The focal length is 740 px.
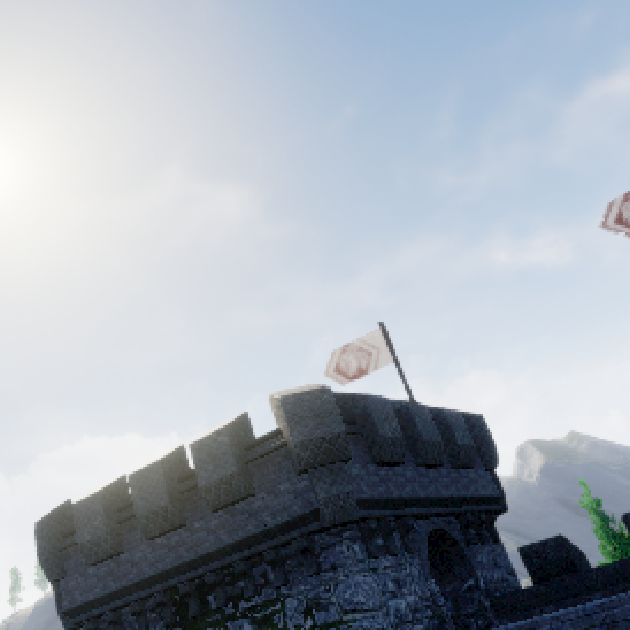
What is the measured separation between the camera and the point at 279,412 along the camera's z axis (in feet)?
63.9

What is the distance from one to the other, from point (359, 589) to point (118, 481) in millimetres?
8270

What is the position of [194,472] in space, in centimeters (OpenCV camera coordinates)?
(-360, 429, 2095)

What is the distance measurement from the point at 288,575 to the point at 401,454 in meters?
4.52

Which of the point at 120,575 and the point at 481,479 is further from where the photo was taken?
the point at 481,479

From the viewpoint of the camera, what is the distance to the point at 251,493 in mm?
19626

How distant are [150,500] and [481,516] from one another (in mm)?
10630

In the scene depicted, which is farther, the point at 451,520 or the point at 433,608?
the point at 451,520

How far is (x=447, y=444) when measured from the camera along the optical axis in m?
25.1

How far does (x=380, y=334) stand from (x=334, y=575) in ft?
39.4

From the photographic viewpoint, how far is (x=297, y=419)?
1897 centimetres

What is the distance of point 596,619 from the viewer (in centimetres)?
1861

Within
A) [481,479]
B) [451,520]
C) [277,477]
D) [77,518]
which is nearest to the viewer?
[277,477]

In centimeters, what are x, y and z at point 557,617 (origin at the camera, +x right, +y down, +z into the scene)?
(509, 662, 1900)

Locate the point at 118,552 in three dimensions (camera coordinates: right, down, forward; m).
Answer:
(-5.92, 6.78, 21.68)

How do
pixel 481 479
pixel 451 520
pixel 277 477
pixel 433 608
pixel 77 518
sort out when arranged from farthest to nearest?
pixel 481 479 > pixel 451 520 > pixel 77 518 > pixel 433 608 > pixel 277 477

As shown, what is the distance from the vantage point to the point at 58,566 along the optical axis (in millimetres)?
22981

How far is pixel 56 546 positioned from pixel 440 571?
1170cm

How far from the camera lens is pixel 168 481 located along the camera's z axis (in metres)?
20.9

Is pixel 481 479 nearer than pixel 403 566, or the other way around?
pixel 403 566

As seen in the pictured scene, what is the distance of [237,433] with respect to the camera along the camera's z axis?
20295mm

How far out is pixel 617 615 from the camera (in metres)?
18.4

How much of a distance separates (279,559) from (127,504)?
530cm
